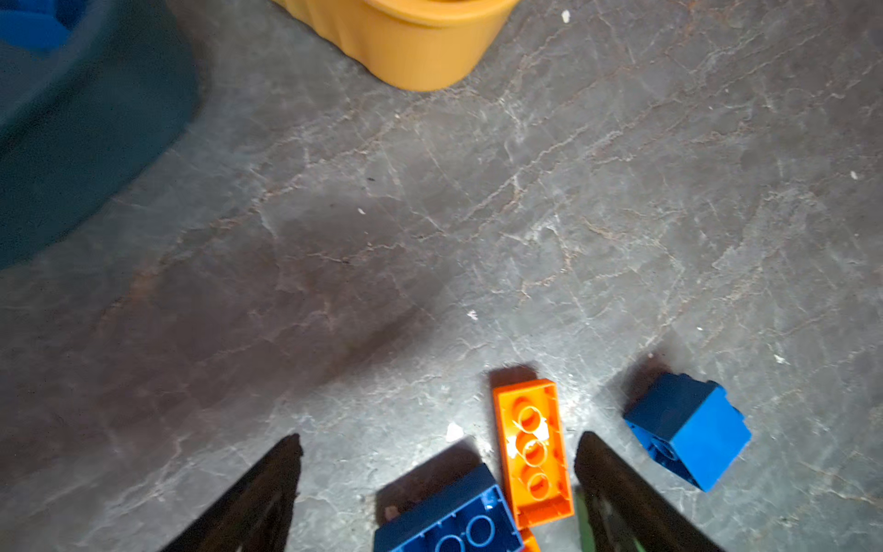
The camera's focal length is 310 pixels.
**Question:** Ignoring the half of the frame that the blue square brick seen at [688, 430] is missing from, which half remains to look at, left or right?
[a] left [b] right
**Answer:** b

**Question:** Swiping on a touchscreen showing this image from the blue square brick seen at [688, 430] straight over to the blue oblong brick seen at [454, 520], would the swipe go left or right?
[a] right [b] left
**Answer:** b

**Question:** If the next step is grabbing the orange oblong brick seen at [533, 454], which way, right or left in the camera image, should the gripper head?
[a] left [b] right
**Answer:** b

